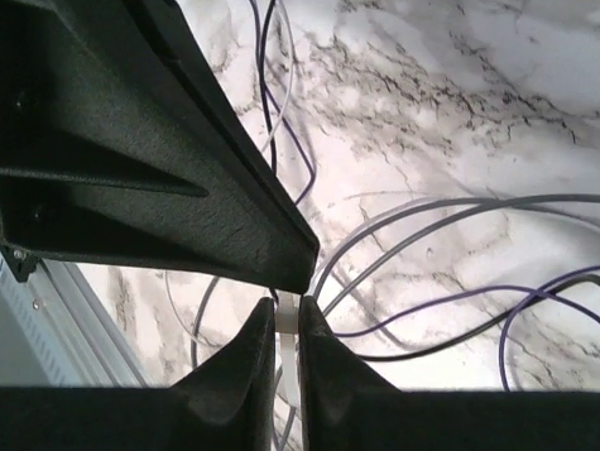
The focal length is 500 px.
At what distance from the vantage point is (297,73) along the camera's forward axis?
0.866ft

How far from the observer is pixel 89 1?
0.099 meters

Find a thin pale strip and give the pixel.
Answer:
(288,341)

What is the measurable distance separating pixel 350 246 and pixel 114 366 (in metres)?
0.242

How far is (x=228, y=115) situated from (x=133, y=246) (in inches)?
1.66

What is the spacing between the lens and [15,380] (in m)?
0.503

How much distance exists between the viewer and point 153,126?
0.115 metres

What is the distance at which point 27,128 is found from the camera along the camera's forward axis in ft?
0.394

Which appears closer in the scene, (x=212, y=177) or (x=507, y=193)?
(x=212, y=177)

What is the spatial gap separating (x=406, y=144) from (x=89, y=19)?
15.7cm

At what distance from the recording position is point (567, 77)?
0.186 meters

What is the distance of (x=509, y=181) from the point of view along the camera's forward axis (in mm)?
199

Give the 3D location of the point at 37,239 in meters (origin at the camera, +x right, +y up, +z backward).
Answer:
(-0.068, -0.004, -0.127)

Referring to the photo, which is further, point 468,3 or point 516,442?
point 468,3

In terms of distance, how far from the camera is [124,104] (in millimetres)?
114

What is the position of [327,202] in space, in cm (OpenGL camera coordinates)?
(1.4, 1.1, -25.4)

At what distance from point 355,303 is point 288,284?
0.121 metres
